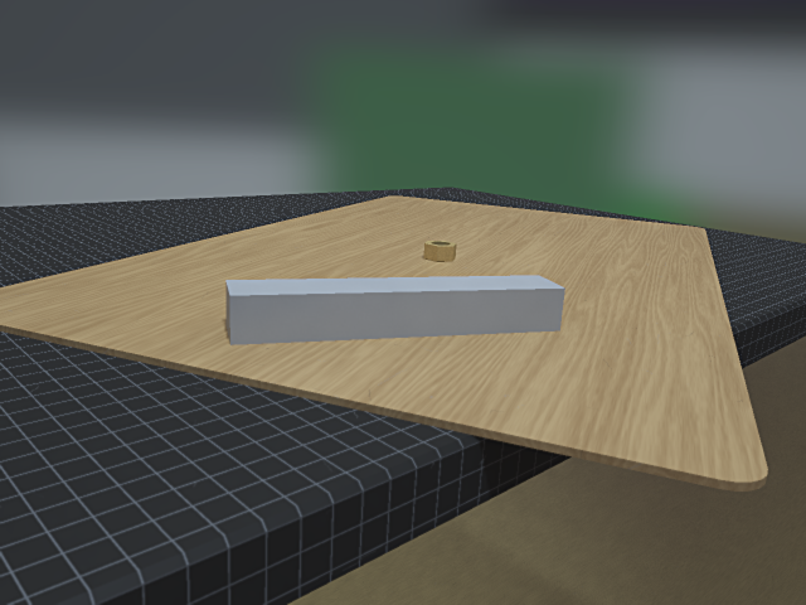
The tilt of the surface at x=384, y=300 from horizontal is 90 degrees.
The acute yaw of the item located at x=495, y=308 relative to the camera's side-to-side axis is 17 degrees.
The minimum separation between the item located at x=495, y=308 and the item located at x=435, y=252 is 12 centimetres.
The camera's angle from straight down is 75 degrees.
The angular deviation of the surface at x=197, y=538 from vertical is 89 degrees.
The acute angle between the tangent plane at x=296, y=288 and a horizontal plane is 1 degree.
